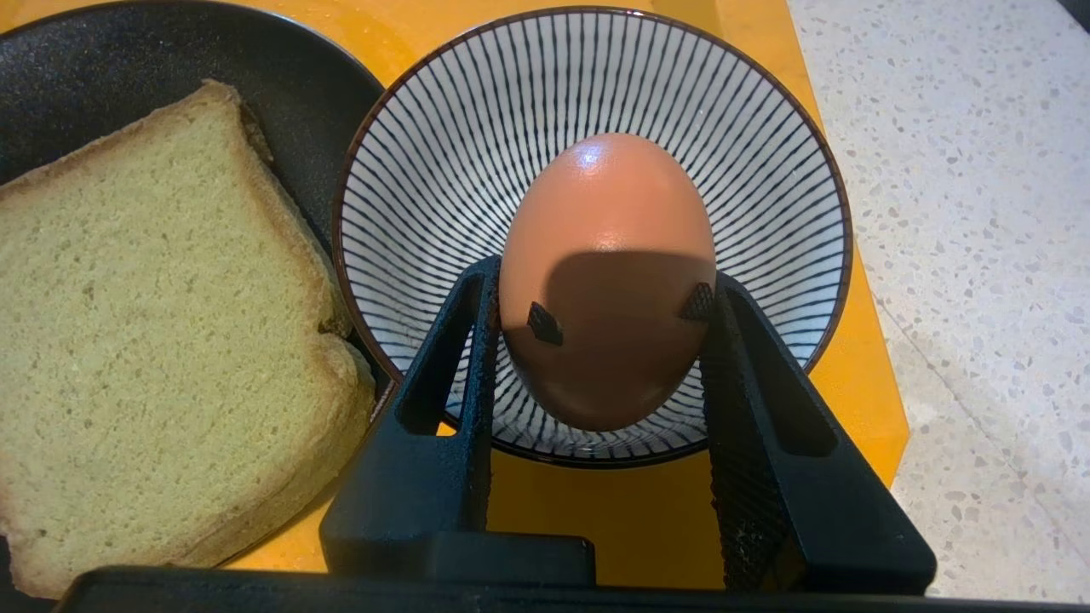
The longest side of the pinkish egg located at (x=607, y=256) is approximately 6cm.
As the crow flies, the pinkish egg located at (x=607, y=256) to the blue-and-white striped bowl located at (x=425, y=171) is 7cm.
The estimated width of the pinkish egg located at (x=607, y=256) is 4cm.
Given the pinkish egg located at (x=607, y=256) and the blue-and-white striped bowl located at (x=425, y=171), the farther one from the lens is the blue-and-white striped bowl.
